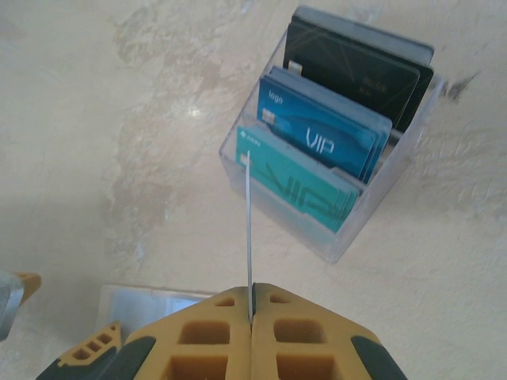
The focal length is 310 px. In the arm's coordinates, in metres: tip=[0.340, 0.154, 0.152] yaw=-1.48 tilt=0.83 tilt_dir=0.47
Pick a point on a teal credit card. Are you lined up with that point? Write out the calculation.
Teal credit card: pixel (322, 195)
Where the gripper would land if it went straight down: (330, 288)
Gap right in the image ~ 0.006 m, after correcting for the viewing angle (in raw pixels, the point is left of the landing spot)
Gap up in the image ~ 0.056 m
Image right, in the arm's axes = (cos(yaw), sin(yaw)) = (cos(-1.48), sin(-1.48)) = (0.091, -0.996)
Image up, in the arm's axes = (-sin(yaw), cos(yaw)) = (0.996, 0.091)
Move = gap right * image right + gap up * image up = 0.006 * (0.091, -0.996) + 0.056 * (0.996, 0.091) = (0.056, -0.001) m
Target = tip + move = (0.340, 0.154) + (0.056, -0.001) = (0.396, 0.153) m
Distance to move = sqrt(0.056**2 + (-0.001)**2) = 0.056 m
Lined up (within 0.02 m)? 0.056 >= 0.02, so no
